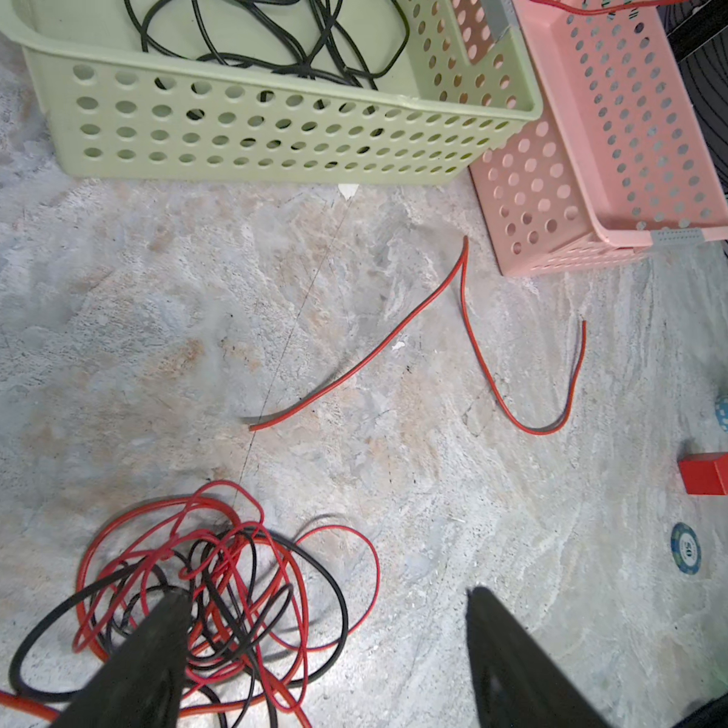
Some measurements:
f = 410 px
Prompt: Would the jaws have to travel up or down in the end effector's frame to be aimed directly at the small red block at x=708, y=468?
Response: down

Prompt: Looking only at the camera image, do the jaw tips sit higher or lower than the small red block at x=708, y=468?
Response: lower

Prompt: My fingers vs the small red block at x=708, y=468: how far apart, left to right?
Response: 34.8 cm to the right

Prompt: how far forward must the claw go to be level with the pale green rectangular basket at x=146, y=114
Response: about 14.9 cm

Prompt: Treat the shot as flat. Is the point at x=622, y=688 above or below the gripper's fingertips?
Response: below

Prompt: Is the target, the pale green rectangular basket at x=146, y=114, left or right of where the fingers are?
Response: left

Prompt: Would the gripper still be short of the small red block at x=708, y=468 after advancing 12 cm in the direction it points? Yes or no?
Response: yes

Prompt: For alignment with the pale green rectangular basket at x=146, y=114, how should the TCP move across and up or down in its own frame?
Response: 8.0 cm to the left, 10.2 cm up

